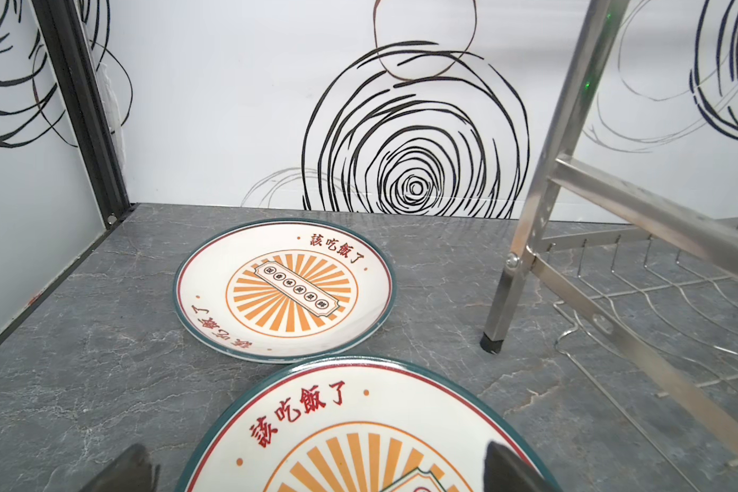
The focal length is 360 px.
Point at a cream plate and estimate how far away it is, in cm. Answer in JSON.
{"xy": [285, 287], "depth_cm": 33.8}
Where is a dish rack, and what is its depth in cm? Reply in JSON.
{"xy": [691, 296], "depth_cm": 35.7}
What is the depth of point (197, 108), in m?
0.479
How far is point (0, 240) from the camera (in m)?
0.350
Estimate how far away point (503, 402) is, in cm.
25.3
